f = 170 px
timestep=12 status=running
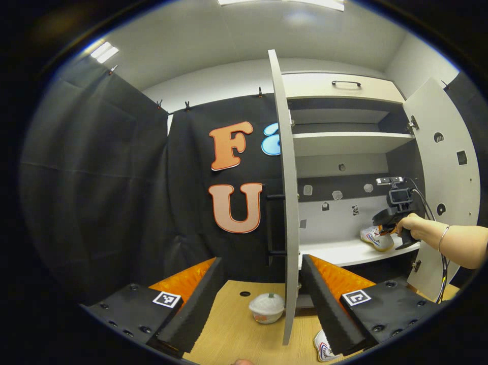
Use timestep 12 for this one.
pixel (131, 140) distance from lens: 660 millimetres.
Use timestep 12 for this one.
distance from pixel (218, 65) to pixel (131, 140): 1834 millimetres.
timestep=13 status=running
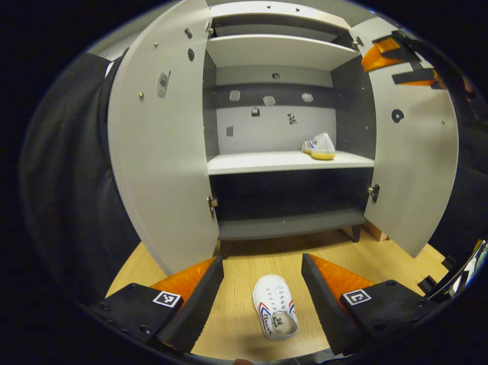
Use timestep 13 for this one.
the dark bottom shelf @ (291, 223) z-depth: 430 millimetres.
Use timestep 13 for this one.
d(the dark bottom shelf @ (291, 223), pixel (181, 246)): 312 millimetres.
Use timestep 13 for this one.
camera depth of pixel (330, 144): 373 millimetres.
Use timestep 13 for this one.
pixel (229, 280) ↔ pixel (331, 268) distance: 346 millimetres.
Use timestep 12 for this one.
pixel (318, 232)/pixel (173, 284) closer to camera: Pixel (173, 284).
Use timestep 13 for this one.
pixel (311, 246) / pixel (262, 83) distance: 668 millimetres.
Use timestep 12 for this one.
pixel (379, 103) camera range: 355 millimetres.
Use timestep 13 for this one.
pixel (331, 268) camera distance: 101 millimetres.
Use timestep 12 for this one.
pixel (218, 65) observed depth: 1630 millimetres.
